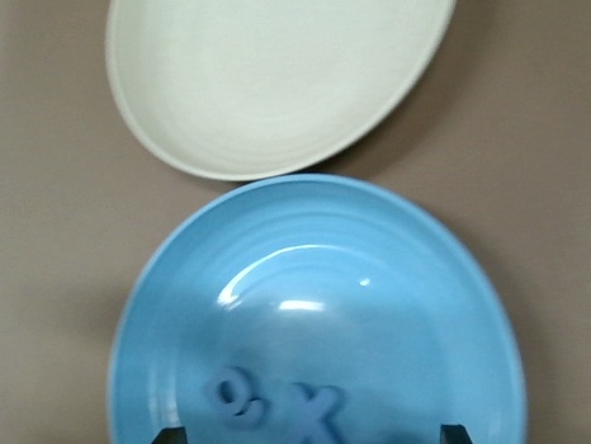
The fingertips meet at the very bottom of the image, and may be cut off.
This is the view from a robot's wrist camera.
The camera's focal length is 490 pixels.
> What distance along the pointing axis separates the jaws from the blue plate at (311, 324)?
3.0 in.
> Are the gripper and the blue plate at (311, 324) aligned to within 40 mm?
Yes.
